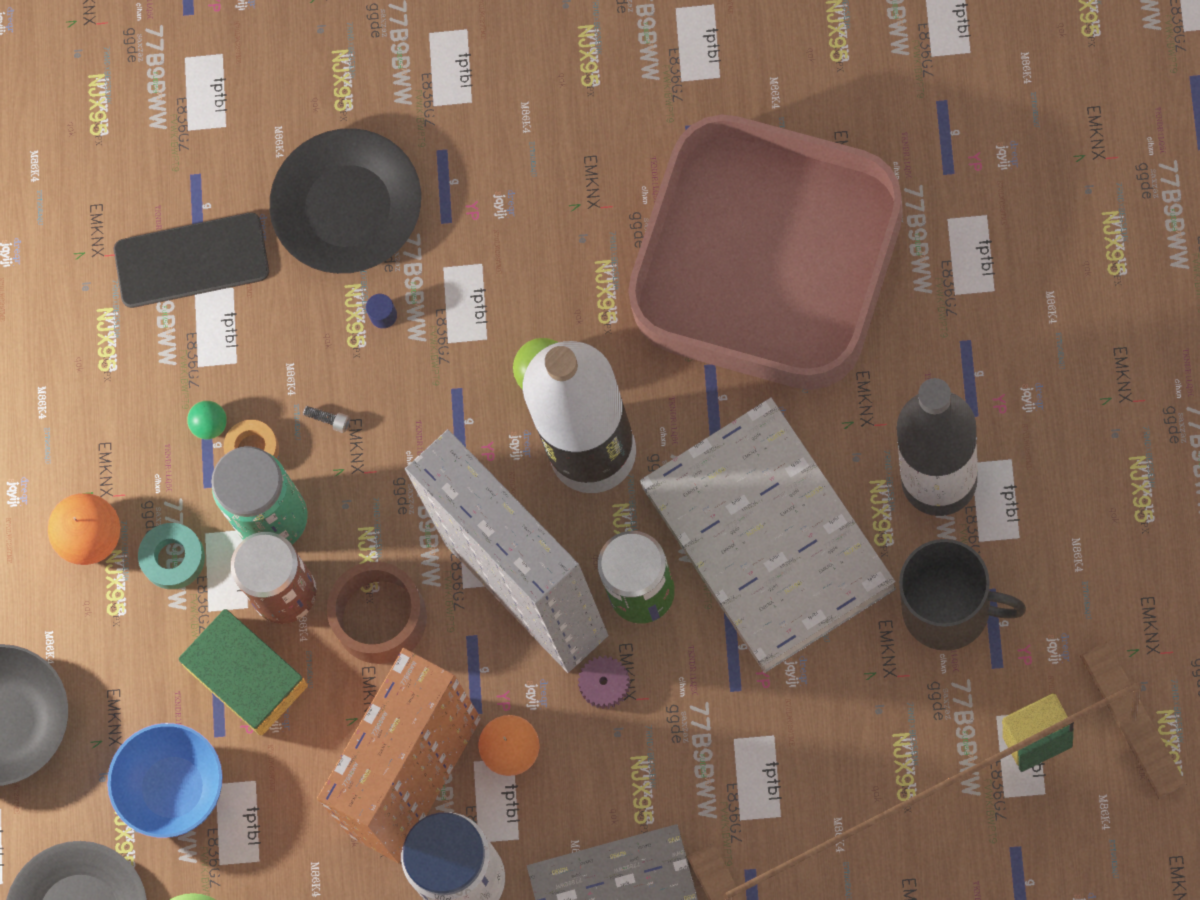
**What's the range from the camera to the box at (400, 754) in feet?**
12

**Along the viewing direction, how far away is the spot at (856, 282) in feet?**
13

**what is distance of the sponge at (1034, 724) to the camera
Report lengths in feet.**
12

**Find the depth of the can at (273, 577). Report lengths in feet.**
13

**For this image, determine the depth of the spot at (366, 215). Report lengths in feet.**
14

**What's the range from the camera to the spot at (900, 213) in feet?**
13

